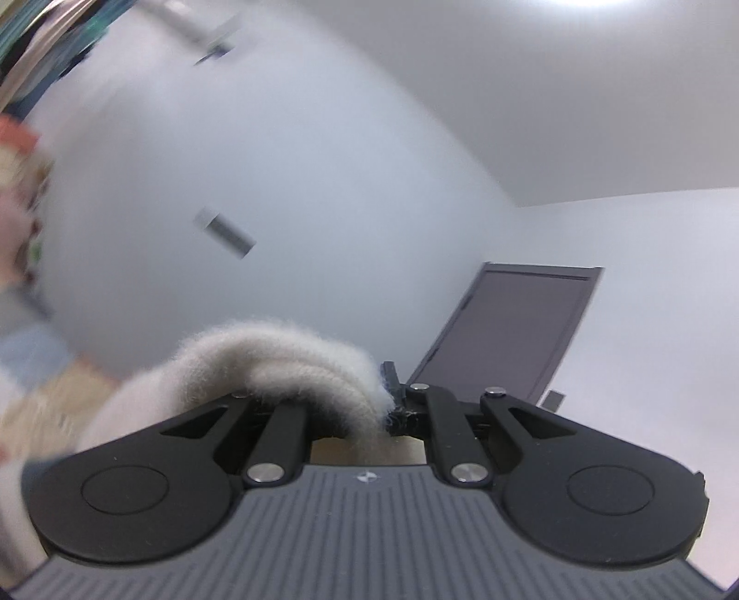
### Depth comparison between the point at (346,318) and the point at (641,251): which is farther?
The point at (346,318) sits farther back.

### checking depth order, the point at (301,16) or the point at (181,41) nearer the camera?
Looks like the point at (181,41).

### From the viewpoint of this shot, is the point at (383,334) under 3 m away? Reply YES or NO.
YES

### Tell me the distance from the camera to the point at (543,357).
1.43 m.

